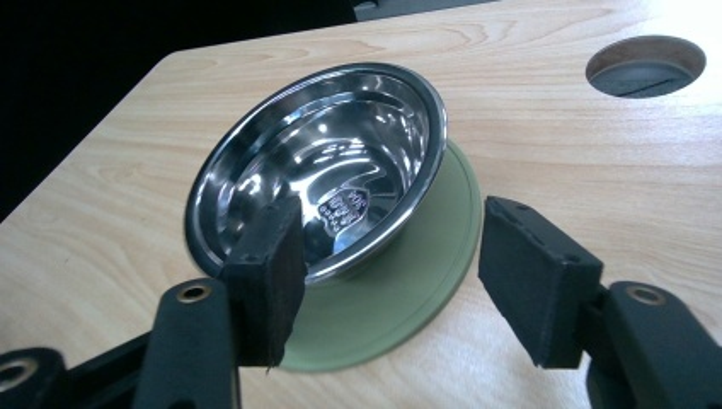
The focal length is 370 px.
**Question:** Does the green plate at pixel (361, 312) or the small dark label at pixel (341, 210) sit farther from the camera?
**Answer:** small dark label

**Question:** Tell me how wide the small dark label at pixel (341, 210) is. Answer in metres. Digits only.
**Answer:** 0.027

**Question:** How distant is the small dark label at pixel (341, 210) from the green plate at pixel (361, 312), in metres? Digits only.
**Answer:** 0.059

